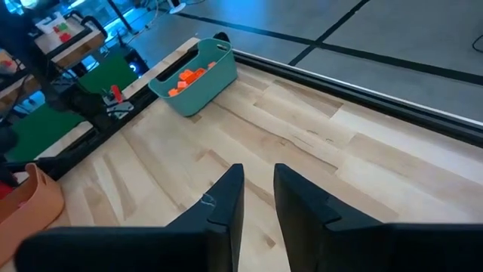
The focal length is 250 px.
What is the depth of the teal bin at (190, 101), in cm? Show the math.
Real size ≈ 18.7 cm
Edges: (167, 102), (231, 49)
Apparent size = √((231 - 167)² + (102 - 49)²) = 83 px
Distance from the camera = focal length × real size / apparent size = 250 × 18.7 / 83 = 56.3 cm
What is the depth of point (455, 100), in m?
1.28
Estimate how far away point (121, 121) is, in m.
0.67
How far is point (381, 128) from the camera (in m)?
0.39
